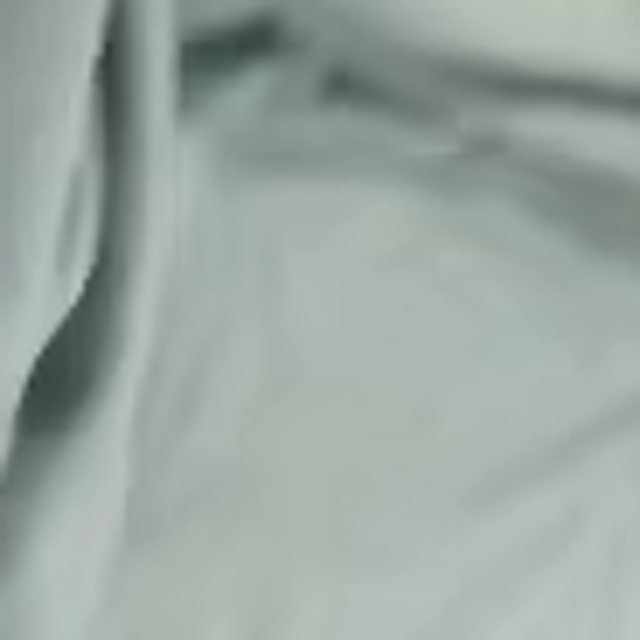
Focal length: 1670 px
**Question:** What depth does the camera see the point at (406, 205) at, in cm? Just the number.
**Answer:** 36.2

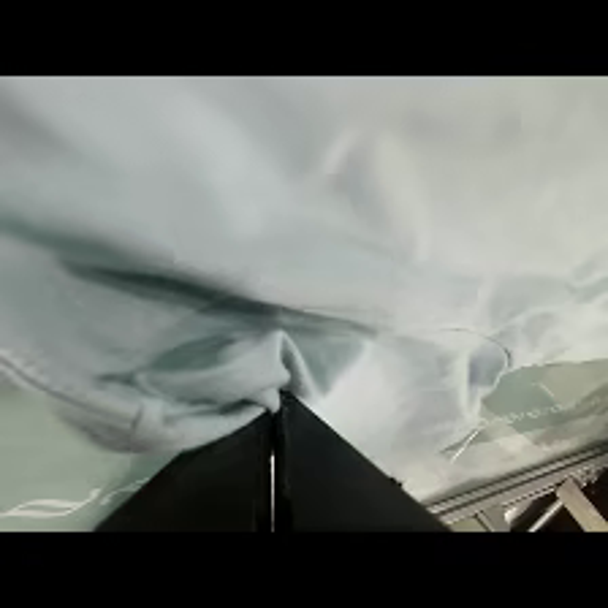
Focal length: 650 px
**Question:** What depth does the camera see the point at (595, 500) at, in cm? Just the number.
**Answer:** 56.1

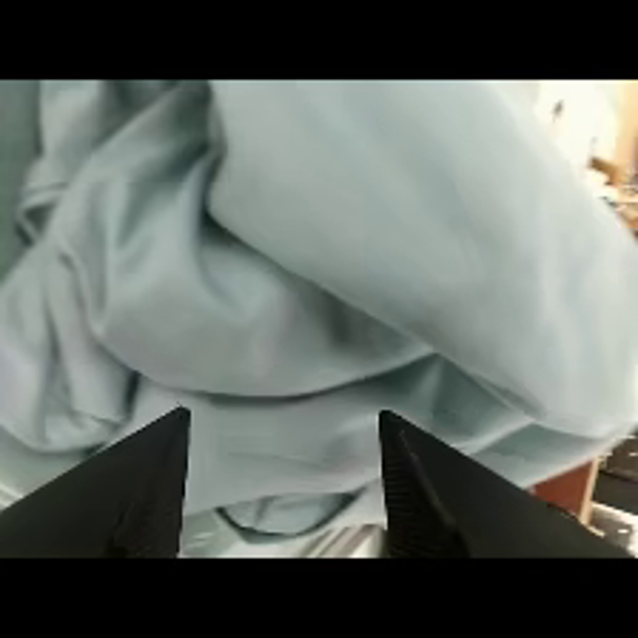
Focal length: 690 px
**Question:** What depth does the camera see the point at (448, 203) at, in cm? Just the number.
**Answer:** 15.6

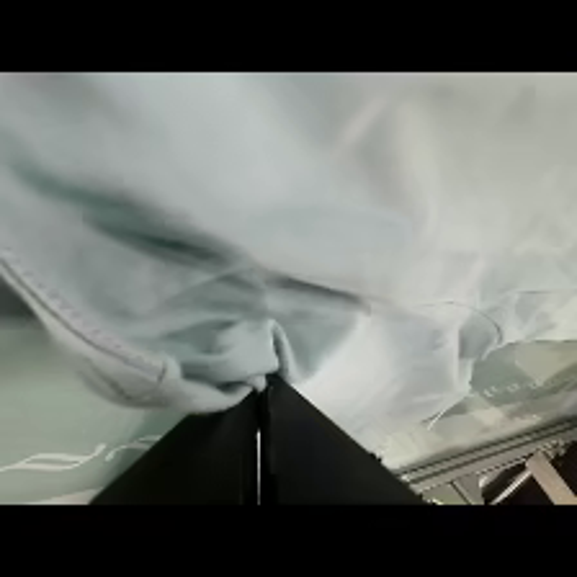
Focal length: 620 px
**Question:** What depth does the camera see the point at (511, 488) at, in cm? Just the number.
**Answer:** 59.2

